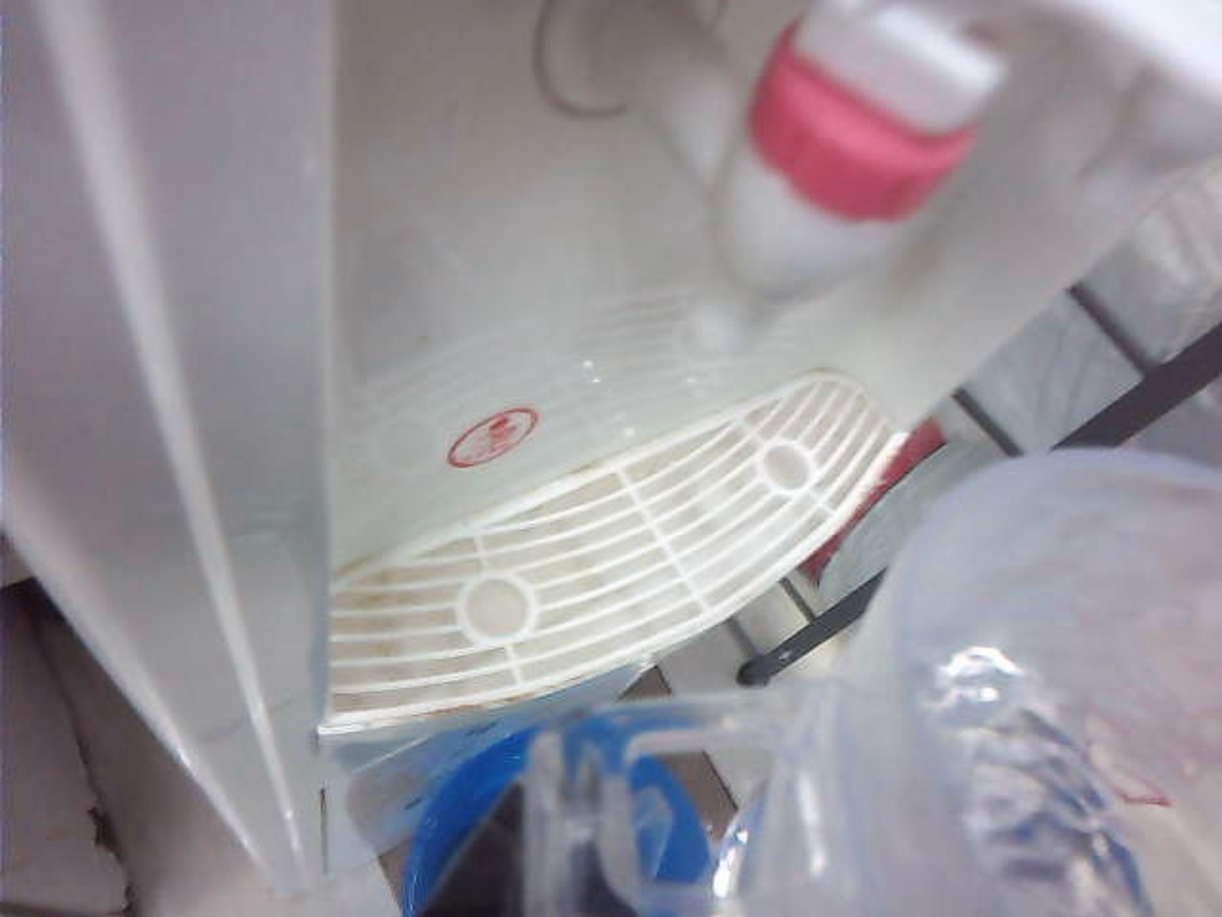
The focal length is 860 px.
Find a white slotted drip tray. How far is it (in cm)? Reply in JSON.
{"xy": [604, 568], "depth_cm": 28.1}
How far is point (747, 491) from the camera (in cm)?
30.8
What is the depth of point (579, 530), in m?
0.283
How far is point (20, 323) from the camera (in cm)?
7.0
